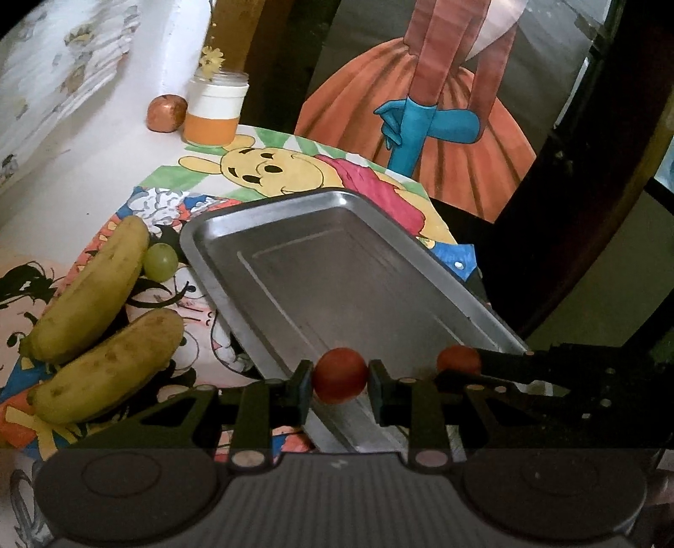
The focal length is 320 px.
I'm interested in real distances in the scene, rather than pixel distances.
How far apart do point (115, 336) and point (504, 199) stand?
0.864 m

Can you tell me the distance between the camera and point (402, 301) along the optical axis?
25.0 centimetres

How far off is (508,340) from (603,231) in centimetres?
57.3

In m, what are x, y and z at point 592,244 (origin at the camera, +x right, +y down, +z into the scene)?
(0.598, -0.114, 0.550)

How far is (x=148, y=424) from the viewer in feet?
0.236

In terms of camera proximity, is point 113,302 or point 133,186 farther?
point 133,186

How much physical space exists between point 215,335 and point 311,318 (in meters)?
0.066

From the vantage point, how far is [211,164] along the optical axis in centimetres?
33.0

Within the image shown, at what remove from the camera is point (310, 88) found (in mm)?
565

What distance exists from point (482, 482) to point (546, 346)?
808 mm

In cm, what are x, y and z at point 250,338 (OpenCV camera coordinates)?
(-5.0, 2.6, 17.0)

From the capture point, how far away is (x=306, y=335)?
0.200 m

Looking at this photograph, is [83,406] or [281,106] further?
[281,106]

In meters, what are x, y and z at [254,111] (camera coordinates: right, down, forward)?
(-0.177, -0.377, 0.554)

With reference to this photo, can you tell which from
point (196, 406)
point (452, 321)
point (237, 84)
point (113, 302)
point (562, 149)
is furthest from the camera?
point (562, 149)

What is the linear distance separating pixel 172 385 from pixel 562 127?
0.919m

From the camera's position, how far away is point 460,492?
0.154ft

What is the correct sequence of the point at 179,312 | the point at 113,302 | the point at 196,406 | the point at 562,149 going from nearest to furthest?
the point at 196,406
the point at 113,302
the point at 179,312
the point at 562,149

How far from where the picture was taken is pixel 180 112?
0.353m

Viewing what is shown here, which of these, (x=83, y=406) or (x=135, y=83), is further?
(x=135, y=83)

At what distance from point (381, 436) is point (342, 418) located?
2.5 cm

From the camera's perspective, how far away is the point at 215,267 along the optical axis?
21.5cm

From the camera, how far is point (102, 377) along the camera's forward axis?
10.4 centimetres
